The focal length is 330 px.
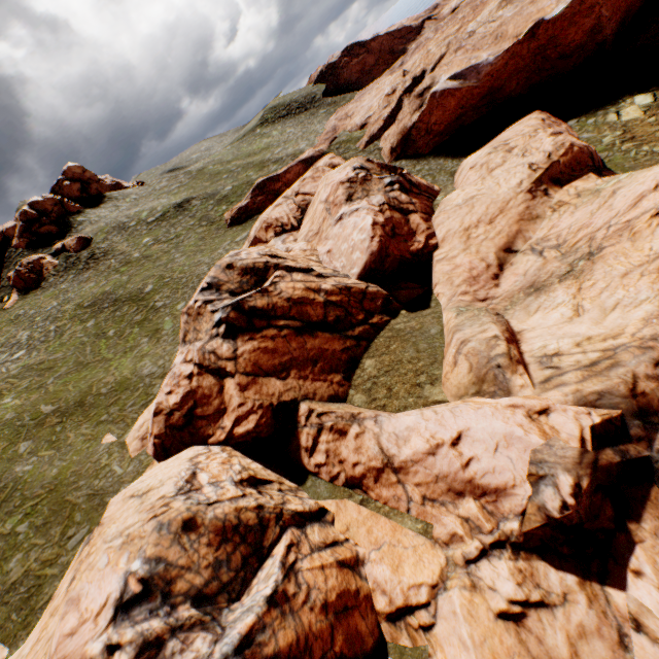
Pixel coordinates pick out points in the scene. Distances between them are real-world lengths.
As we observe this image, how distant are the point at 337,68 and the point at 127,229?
56.2 m

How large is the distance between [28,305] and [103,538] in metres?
45.8

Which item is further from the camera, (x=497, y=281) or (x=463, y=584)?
(x=497, y=281)

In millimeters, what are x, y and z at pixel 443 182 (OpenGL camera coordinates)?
(11352, 14640, -32875)

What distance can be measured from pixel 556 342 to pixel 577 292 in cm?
307

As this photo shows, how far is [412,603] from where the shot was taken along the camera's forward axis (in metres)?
12.0

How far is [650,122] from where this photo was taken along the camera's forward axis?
88.9 feet

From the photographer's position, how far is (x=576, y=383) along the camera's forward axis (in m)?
13.3

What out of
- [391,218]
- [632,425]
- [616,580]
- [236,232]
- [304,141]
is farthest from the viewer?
[304,141]

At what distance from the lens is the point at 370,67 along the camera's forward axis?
70.2 m

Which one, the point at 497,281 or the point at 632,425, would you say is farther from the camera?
the point at 497,281

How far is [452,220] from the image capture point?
80.3 ft

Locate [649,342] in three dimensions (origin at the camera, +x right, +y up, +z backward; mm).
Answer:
(12637, -509, -13023)

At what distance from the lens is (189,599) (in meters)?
10.6

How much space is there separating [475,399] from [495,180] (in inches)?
739

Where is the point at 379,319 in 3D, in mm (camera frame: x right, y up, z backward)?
(3353, 657, -22125)

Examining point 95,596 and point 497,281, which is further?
point 497,281

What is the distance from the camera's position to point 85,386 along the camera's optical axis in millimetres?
27656

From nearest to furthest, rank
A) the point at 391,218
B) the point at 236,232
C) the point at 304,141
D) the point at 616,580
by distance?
the point at 616,580 → the point at 391,218 → the point at 236,232 → the point at 304,141

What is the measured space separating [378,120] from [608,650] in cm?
5187

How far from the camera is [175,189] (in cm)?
5869

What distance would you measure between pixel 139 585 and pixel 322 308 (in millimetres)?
15434

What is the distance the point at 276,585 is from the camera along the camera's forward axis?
11.0m
